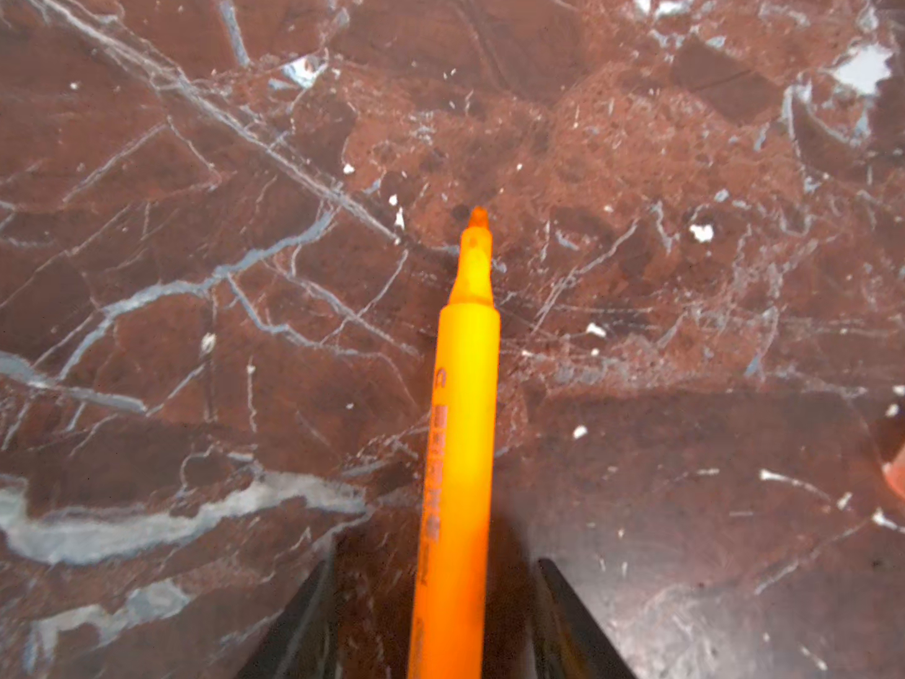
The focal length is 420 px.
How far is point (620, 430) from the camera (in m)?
0.108
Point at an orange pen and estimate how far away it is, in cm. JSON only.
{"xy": [455, 517], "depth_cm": 9.0}
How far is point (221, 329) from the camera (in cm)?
10.9
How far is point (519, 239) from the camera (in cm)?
11.7
